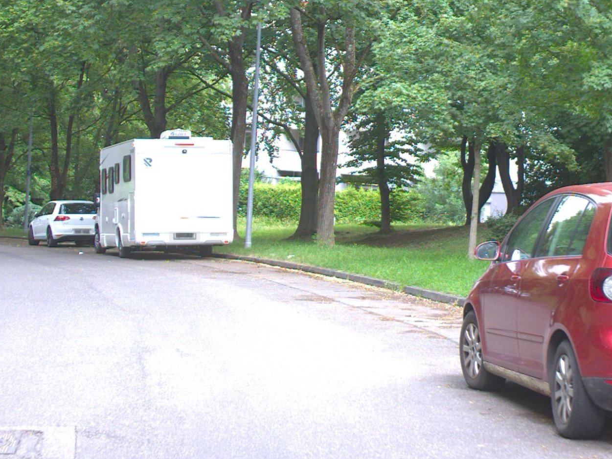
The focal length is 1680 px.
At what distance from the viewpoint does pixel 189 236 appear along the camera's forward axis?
38.4 meters

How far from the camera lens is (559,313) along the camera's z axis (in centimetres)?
1036

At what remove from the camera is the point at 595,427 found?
9.87m

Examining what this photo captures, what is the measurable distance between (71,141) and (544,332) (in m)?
54.5

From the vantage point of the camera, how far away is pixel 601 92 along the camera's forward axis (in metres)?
22.0

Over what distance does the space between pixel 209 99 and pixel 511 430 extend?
178 ft

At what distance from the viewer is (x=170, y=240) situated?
126ft

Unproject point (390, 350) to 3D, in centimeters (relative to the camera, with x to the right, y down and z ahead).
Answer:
(80, 114, 1590)

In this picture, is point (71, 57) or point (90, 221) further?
point (90, 221)

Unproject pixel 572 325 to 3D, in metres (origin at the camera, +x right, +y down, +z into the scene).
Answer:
(1.63, 0.58, 10.22)

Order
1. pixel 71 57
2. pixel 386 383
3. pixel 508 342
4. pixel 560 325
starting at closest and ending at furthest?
pixel 560 325 < pixel 508 342 < pixel 386 383 < pixel 71 57

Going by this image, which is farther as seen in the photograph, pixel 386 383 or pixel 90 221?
pixel 90 221

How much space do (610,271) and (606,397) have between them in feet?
2.40

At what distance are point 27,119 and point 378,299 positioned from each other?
40.3 m

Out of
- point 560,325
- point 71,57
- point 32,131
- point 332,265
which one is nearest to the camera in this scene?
point 560,325

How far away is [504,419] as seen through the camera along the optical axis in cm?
1104

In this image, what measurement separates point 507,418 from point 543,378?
379 mm

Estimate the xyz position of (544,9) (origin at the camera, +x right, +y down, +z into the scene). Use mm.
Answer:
(3239, -2966, 22674)

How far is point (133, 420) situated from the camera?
415 inches

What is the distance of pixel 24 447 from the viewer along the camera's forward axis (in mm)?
9401

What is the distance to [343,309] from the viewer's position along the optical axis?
2132cm

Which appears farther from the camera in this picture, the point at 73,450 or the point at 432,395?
the point at 432,395

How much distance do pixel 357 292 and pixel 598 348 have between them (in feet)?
50.3
